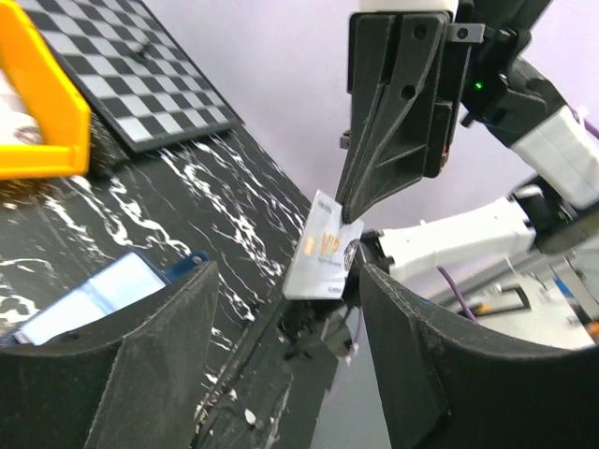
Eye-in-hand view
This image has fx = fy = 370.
Please verify whether the lens is less than 48 centimeters from the silver credit card at (x=323, y=248). Yes or no?
Answer:
yes
Please verify whether the lens is less than 20 centimeters from the spot at pixel (x=545, y=186). Yes or no?
Answer:
no
Please verify whether the lens is less than 7 centimeters from the spot at pixel (x=403, y=318). Yes or no?
Answer:
no
Please verify whether the lens is less than 20 centimeters from the spot at pixel (x=67, y=221). Yes or no?
Answer:
no
Please verify whether the lens is less than 50 centimeters from the spot at pixel (x=525, y=65). Yes or no?
Answer:
yes
Please verify whether the lens is less than 80 centimeters from the spot at pixel (x=62, y=61). Yes or no?
Answer:
yes
How far does the spot at pixel (x=461, y=65) lie from the point of view of this shot? Answer in a sentence.
Answer:
The depth is 22.3 centimeters.
